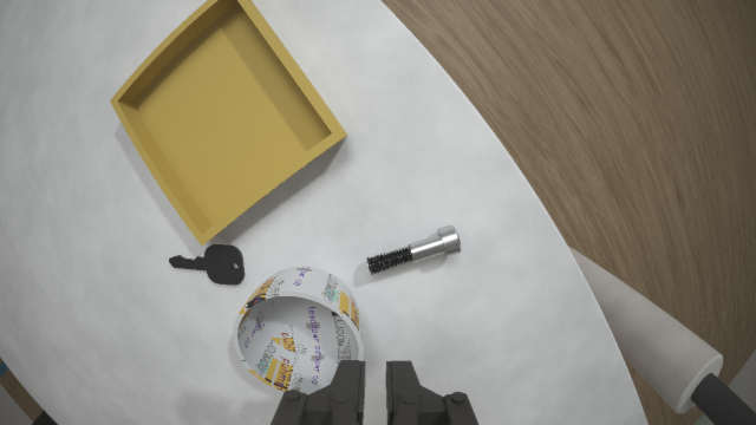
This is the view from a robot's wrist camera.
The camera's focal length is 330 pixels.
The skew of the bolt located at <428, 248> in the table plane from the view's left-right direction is 18°.
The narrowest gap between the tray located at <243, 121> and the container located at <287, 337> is 1.3 inches.
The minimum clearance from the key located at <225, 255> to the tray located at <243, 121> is 0.2 inches.
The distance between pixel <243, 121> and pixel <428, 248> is 4.4 inches.
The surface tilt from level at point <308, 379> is 88°.
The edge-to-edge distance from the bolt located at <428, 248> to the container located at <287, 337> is 0.6 inches.
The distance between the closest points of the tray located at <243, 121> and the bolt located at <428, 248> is 2.1 inches.
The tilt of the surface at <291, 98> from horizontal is 0°.
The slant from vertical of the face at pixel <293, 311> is 90°.
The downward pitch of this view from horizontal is 75°.
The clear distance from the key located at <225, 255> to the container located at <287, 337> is 0.4 inches.
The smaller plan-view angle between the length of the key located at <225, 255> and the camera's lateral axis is 2°.
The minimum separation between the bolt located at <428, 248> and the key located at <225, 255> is 2.7 inches.
